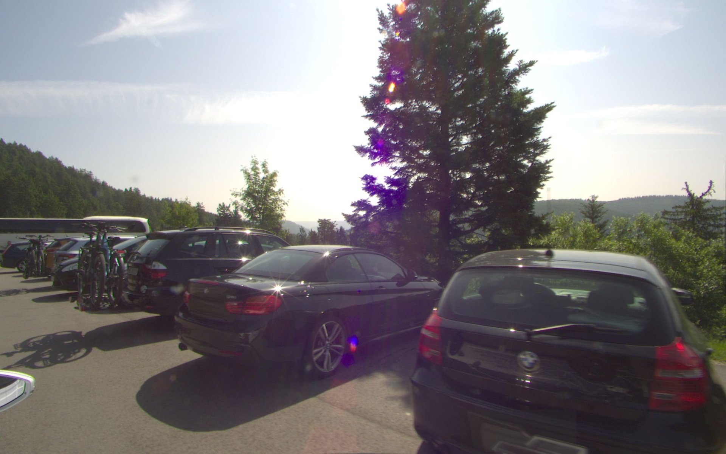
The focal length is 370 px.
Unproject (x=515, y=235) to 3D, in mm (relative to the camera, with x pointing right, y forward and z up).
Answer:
(4250, 10392, -41)

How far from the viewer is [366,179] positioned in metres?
11.8

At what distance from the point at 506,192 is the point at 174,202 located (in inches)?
987

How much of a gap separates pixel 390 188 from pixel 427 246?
198cm

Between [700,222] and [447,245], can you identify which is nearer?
[447,245]

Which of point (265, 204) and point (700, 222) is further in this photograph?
point (700, 222)

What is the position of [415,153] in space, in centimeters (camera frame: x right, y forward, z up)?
(149, 1056, 221)

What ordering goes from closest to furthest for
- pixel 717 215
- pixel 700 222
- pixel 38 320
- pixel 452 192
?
pixel 38 320, pixel 452 192, pixel 717 215, pixel 700 222

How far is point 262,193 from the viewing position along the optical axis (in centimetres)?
1400

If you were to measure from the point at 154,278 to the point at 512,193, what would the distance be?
31.2ft

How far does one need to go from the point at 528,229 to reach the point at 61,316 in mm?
10873

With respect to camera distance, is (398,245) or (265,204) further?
(265,204)

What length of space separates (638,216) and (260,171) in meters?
16.1

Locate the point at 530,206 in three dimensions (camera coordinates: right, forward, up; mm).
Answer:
(4348, 9647, 697)

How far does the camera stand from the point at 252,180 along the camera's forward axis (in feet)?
45.9

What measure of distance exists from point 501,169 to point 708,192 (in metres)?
54.7

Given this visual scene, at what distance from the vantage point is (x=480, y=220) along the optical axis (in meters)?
12.6

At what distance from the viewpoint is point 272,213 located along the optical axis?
1434cm

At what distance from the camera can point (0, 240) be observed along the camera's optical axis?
2875cm

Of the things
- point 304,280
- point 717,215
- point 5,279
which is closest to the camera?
point 304,280

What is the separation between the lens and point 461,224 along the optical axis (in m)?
11.2

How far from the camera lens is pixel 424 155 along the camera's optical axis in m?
12.5

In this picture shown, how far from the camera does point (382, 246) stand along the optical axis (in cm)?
1331
